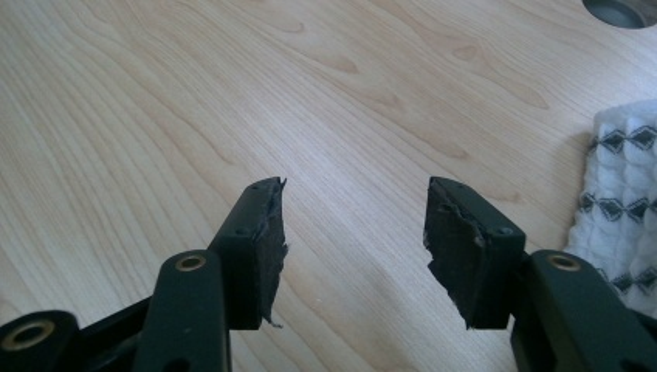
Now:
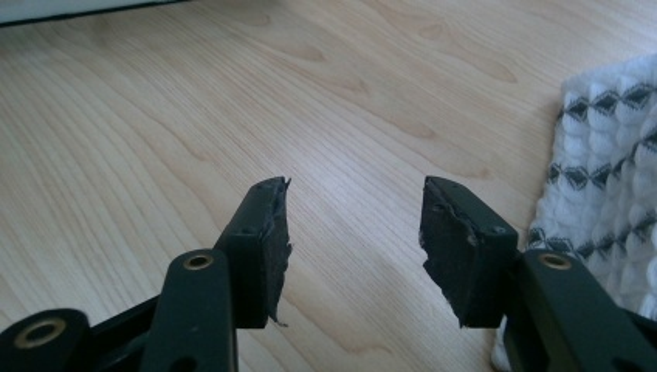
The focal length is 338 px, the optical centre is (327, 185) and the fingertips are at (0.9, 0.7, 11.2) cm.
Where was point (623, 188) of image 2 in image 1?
out of view
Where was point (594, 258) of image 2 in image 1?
[633, 291]
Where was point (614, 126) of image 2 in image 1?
[651, 161]
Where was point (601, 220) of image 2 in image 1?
[639, 254]
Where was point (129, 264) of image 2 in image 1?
[151, 265]
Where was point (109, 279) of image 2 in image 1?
[130, 281]
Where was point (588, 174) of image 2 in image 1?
[622, 206]
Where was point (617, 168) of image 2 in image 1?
[655, 203]
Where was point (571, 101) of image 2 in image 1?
[605, 132]
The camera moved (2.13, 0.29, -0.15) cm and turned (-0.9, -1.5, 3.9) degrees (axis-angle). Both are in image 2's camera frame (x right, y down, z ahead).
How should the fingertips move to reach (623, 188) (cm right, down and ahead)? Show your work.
Match in image 1: out of view, so can't triangulate
Estimated depth ≈ 12.3 cm
Right of the camera = (x − centre x) × depth / focal length = (623 − 327) × 12.3 / 338 = 10.8 cm
Down from the camera = (y − centre y) × depth / focal length = (188 − 185) × 12.3 / 338 = 0.1 cm
Offset = (right, down, depth) − fingertips = (10.8, 0.1, 12.3) − (0.9, 0.7, 11.2) = (9.9, -0.6, 1.1) cm
Between the fingers? no
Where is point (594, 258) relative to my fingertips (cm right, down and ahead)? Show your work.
Match in image 1: (633, 291)
Lens distortion: small
Without the rotation = (633, 291) rotated by (0.9, 1.5, -3.9) degrees = (655, 266)
Shift in x = 655 − 594 = 61 px
Pixels from centre = 655 − 327 = 328 px
Depth = (focal length × move right − pixels from centre × move ahead) / shift = (338 × 2.13 − 328 × (-0.15)) / 61 = (719.94 − (-49.2)) / 61 = 769.14 / 61 = 12.6 cm
Right of the camera = (x − centre x) × depth / focal length = (594 − 327) × 12.6 / 338 = 10.0 cm
Down from the camera = (y − centre y) × depth / focal length = (258 − 185) × 12.6 / 338 = 2.7 cm
Offset = (right, down, depth) − fingertips = (10.0, 2.7, 12.6) − (0.9, 0.7, 11.2) = (9.1, 2.0, 1.4) cm
Between the fingers? no
